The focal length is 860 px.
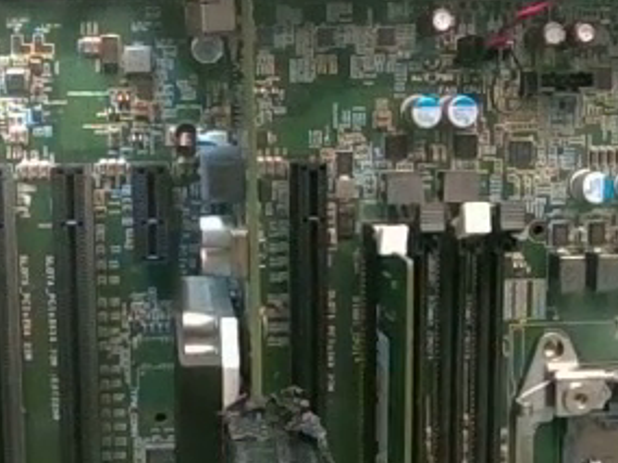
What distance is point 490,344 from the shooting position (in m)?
0.238

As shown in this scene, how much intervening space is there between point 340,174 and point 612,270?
0.077m

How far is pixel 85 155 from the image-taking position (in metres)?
0.219

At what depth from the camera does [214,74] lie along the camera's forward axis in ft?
0.723

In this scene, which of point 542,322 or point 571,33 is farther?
point 542,322

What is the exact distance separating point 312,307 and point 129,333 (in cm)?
4.9

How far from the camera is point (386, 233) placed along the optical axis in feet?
0.698

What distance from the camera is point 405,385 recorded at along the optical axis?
0.700 feet

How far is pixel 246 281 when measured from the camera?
169 mm

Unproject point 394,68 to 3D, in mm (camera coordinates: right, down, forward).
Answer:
(22, -43, 226)

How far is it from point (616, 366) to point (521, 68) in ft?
0.283

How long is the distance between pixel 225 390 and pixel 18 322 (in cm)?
8.5

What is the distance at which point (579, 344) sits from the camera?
0.244m

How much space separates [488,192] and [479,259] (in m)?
0.018

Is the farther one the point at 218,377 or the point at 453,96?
the point at 453,96

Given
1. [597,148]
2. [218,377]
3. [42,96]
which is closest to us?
[218,377]

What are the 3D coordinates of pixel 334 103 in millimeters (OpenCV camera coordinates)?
(6, -34, 226)

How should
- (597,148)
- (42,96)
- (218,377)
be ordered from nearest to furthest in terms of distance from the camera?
(218,377) → (42,96) → (597,148)

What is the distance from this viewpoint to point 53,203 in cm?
21.7

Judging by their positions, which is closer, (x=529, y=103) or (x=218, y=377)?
(x=218, y=377)

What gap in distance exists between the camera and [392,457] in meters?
0.236

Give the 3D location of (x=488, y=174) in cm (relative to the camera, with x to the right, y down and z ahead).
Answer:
(4.7, -1.5, 23.4)

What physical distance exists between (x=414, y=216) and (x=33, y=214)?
9.8cm
